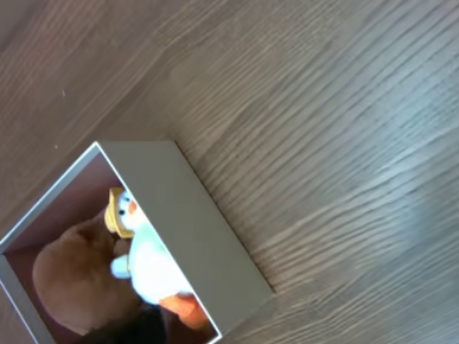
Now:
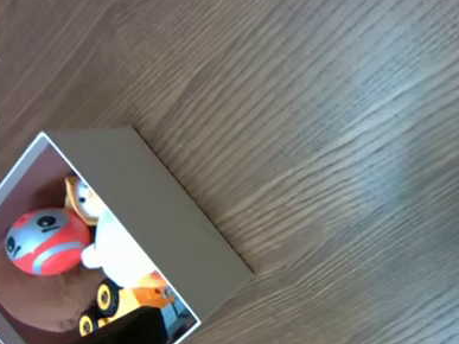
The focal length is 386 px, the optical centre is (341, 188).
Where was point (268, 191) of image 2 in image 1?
[303, 226]
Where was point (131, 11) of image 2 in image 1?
[185, 53]
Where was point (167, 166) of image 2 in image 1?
[211, 195]
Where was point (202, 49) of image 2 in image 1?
[248, 90]
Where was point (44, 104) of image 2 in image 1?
[99, 135]
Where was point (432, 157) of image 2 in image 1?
out of view
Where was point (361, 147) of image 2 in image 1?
[395, 188]
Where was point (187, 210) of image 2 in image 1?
[225, 240]
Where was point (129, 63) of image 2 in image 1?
[180, 100]
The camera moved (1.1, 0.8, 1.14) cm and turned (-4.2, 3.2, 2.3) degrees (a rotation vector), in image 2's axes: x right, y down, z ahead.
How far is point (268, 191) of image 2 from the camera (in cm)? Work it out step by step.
Match in image 1: (303, 226)
Lens distortion: small
Without the rotation = (303, 226) rotated by (4.2, -3.2, -2.3) degrees = (282, 200)
Shift in x = 282 − 268 = 14 px
Pixels from centre = 282 − 341 = -59 px
Depth = (focal length × move right − pixels from centre × move ahead) ÷ shift = (386 × 1.1 − (-59) × 1.14) ÷ 14 = (424.6 − (-67.26)) ÷ 14 = 491.86 ÷ 14 = 35.1 cm
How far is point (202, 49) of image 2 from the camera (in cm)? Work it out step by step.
Match in image 1: (248, 90)
Lens distortion: small
Without the rotation = (248, 90) rotated by (4.2, -3.2, -2.3) degrees = (218, 62)
Shift in x = 218 − 202 = 16 px
Pixels from centre = 218 − 341 = -123 px
Depth = (focal length × move right − pixels from centre × move ahead) ÷ shift = (386 × 1.1 − (-123) × 1.14) ÷ 16 = (424.6 − (-140.22)) ÷ 16 = 564.82 ÷ 16 = 35.3 cm
